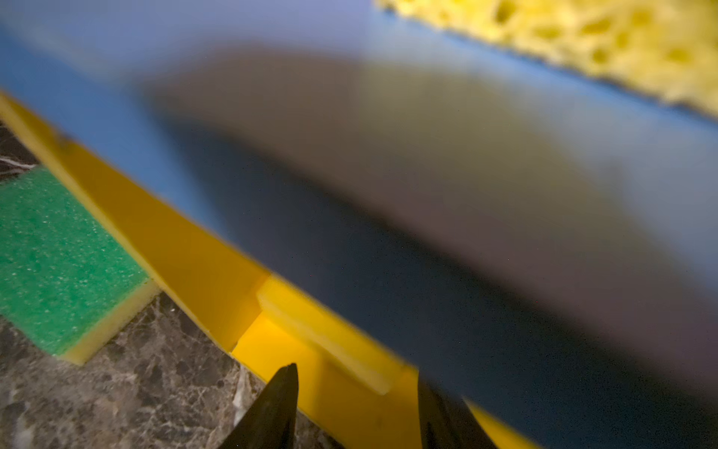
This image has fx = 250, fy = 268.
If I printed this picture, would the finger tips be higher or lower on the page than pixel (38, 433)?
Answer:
higher
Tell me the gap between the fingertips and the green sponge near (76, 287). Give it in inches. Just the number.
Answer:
5.6
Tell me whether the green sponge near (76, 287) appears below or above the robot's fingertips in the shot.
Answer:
above
